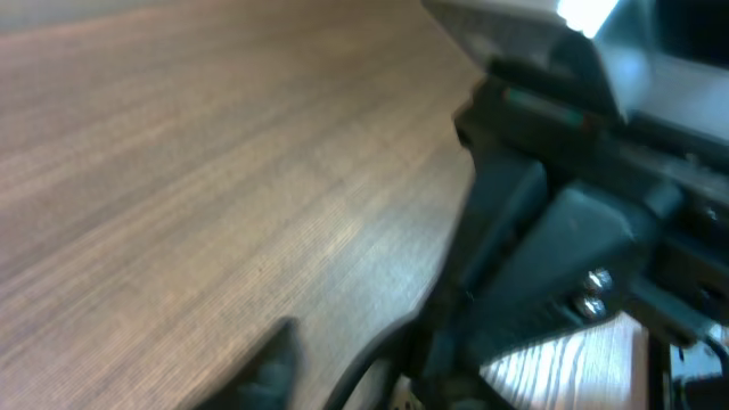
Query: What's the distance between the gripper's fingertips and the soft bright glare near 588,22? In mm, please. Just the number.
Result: 84
